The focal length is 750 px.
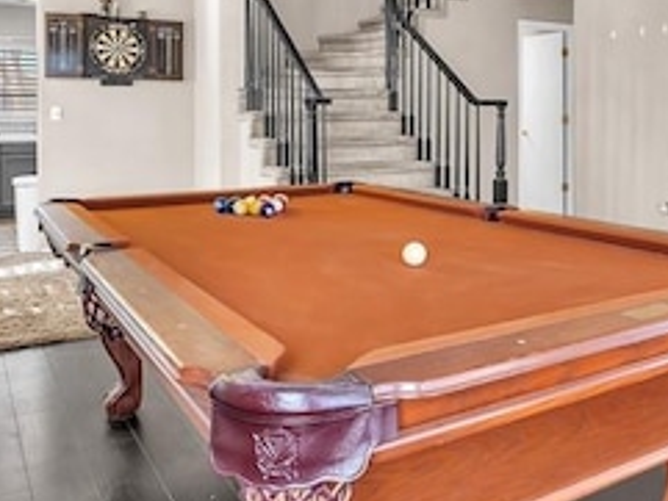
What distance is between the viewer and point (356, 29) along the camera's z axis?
7.53 m

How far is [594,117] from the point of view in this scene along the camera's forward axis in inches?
242

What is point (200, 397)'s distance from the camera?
1.11 m

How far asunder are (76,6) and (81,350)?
360cm

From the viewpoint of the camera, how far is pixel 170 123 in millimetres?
6954

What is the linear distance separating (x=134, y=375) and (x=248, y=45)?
3633 millimetres

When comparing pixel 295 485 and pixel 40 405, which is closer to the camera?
pixel 295 485

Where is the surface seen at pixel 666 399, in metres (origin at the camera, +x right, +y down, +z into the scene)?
(0.66, 0.29, 1.45)

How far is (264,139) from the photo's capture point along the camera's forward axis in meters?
5.81

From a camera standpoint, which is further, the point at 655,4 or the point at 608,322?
the point at 655,4

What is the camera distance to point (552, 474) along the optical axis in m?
1.38

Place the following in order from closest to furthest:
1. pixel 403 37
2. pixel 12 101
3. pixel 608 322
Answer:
1. pixel 608 322
2. pixel 403 37
3. pixel 12 101

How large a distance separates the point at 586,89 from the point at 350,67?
7.14 ft

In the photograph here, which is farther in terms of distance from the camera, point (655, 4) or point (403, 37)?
point (403, 37)

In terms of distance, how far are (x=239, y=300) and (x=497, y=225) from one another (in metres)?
1.10

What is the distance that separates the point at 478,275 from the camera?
1792 mm

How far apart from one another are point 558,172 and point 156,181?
394 centimetres

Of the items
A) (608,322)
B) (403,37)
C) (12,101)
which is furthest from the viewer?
(12,101)

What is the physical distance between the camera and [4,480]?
112 inches

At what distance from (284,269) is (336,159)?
372 cm

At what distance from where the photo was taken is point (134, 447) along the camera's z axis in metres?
3.05

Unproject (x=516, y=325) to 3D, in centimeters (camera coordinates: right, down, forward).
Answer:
(30, 12, 121)

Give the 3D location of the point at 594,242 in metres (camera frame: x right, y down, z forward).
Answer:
(0.77, -0.03, 2.11)
